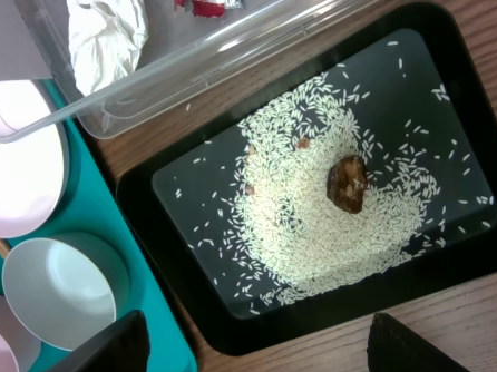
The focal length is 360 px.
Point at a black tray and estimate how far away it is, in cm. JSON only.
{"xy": [480, 252], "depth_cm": 27.1}
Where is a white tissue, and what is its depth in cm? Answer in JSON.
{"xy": [107, 21], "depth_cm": 25.1}
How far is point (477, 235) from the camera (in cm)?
27.8
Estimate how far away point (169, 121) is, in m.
0.312
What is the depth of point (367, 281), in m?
0.309
